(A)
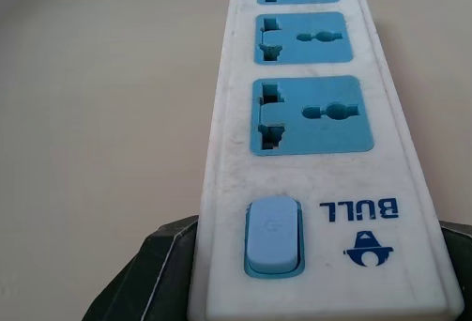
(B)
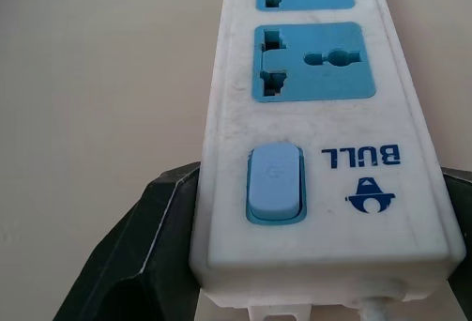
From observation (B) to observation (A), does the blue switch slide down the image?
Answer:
yes
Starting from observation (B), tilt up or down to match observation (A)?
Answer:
up
